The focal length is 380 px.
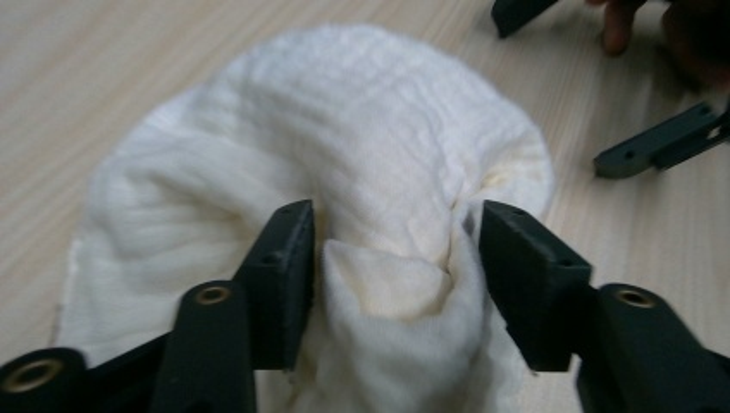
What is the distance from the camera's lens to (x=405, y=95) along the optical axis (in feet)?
0.326

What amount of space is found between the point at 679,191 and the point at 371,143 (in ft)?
0.539

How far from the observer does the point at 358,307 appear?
7.4cm

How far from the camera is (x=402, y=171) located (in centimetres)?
8.7

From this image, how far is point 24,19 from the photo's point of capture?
160 mm

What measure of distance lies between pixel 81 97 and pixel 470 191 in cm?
15.2

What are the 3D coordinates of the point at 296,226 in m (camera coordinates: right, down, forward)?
(-0.015, 0.004, 0.081)

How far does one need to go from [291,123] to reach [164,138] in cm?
4.3

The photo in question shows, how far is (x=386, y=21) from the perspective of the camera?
19.6 cm

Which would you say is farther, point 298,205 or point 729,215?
point 729,215

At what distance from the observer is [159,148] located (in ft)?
0.334

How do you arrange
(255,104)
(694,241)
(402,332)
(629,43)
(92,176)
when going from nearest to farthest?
1. (402,332)
2. (255,104)
3. (92,176)
4. (694,241)
5. (629,43)

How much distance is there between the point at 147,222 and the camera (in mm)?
96

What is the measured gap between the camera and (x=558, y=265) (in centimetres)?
6.7

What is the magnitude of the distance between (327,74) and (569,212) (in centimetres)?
11.5

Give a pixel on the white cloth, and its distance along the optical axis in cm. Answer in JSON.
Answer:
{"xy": [345, 162], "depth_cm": 8.7}

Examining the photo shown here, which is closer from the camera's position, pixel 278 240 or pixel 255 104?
pixel 278 240

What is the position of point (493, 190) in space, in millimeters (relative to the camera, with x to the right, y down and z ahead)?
(38, -5, 110)
